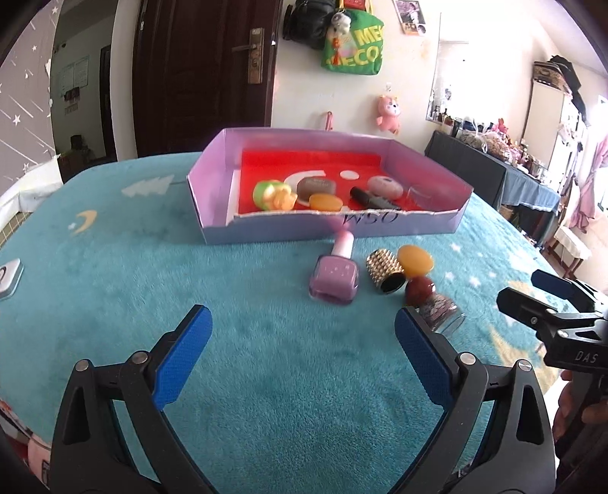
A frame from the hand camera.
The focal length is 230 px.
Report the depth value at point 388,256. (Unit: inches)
7.2 inches
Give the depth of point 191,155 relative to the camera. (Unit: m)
0.425 meters
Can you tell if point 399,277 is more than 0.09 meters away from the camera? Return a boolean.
true
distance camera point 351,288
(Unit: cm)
16.1 centimeters
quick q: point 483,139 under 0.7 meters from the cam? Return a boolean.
false
